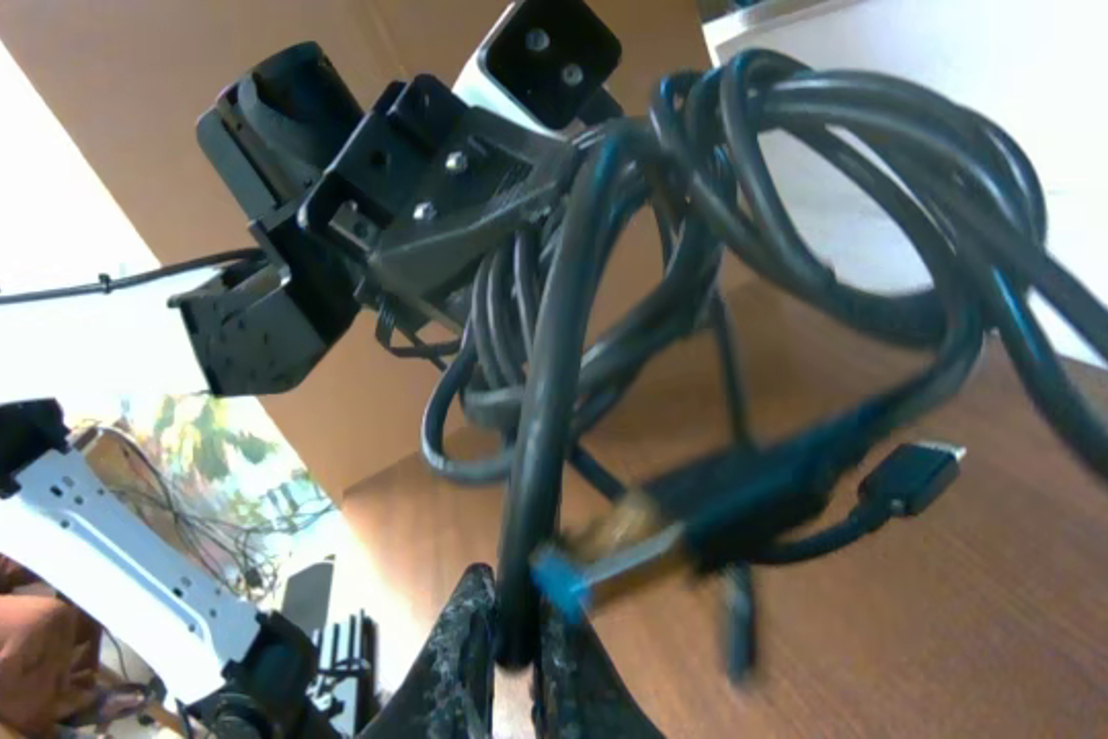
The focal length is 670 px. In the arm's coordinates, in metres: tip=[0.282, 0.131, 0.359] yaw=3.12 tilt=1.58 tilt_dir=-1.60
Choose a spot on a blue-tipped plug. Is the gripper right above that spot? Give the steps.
Blue-tipped plug: pixel (581, 577)
Going straight down, the gripper lands: below the image
Offset right in the image ≈ 0.011 m
Offset up in the image ≈ -0.006 m (as if seen from straight overhead; perspective puts the point's pixel above the landing spot)
Image right, in the arm's axes = (cos(yaw), sin(yaw)) = (cos(3.12), sin(3.12)) = (-1.000, 0.022)
Image up, in the arm's axes = (-sin(yaw), cos(yaw)) = (-0.022, -1.000)
Move = offset right × image right + offset up × image up = 0.011 × (-1.000, 0.022) + (-0.006) × (-0.022, -1.000) = (-0.011, 0.006) m
Target = tip + move = (0.282, 0.131) + (-0.011, 0.006) = (0.271, 0.137) m
Length of the move = √((-0.011)² + 0.006²) = 0.013 m
Lined up (within 0.02 m)? 0.013 < 0.02, so yes
